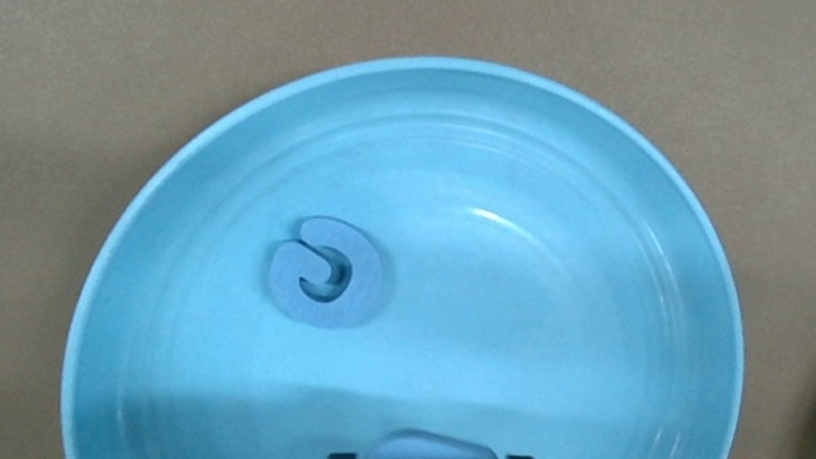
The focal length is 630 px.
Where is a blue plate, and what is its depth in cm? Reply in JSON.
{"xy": [550, 311], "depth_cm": 20.4}
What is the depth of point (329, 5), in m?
0.179
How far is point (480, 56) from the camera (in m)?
0.191
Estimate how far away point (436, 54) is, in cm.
18.8
